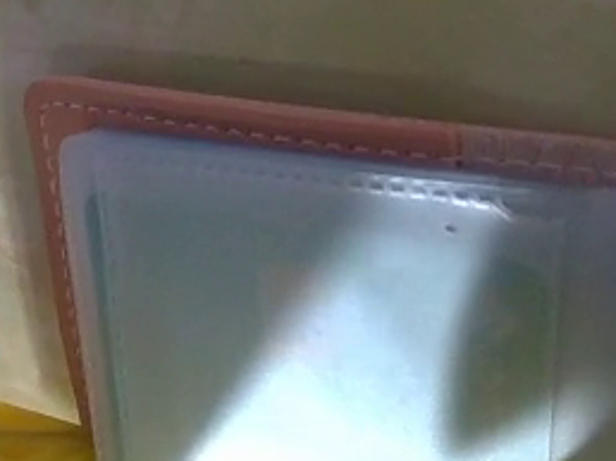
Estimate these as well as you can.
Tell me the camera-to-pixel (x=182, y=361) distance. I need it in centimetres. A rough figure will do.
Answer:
11
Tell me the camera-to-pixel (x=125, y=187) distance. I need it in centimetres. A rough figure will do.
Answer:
11
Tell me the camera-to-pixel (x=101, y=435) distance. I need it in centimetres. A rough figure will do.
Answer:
12
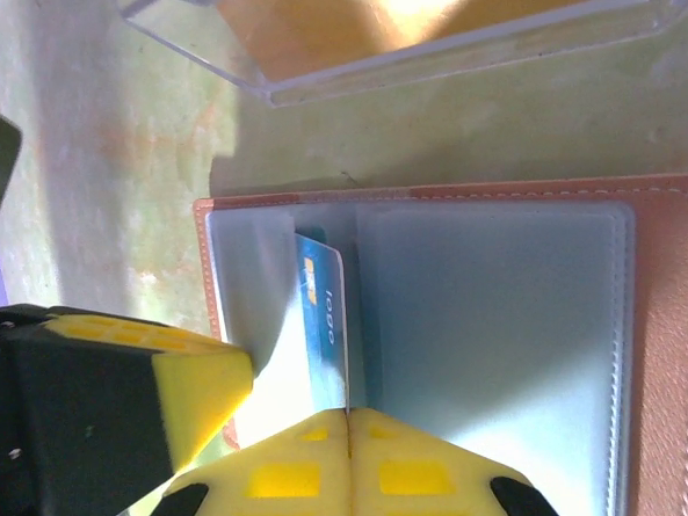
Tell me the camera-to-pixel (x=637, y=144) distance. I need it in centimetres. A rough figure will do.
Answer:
8
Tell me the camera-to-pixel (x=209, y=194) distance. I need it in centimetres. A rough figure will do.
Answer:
18
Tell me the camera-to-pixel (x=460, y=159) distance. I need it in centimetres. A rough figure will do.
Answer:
10
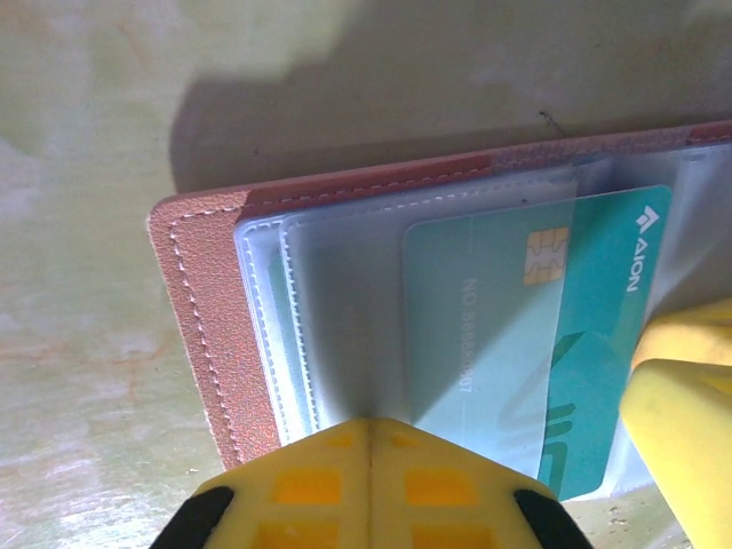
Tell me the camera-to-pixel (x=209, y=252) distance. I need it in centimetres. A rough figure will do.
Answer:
7
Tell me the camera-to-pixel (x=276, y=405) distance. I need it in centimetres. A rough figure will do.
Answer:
9
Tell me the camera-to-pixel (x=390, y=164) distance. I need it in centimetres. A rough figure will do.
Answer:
8
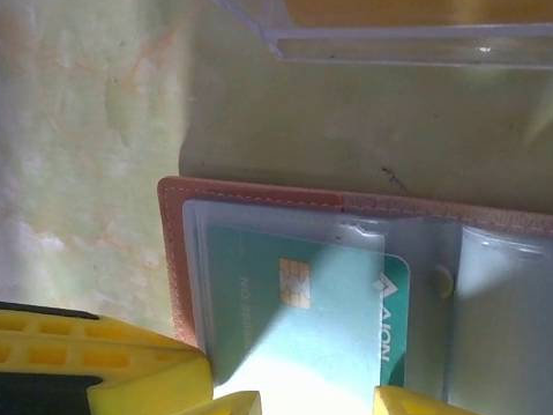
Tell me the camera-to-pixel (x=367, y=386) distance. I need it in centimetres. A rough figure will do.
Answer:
9
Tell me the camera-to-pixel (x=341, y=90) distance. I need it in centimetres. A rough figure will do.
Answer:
10
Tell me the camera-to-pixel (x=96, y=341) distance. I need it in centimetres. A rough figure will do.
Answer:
11
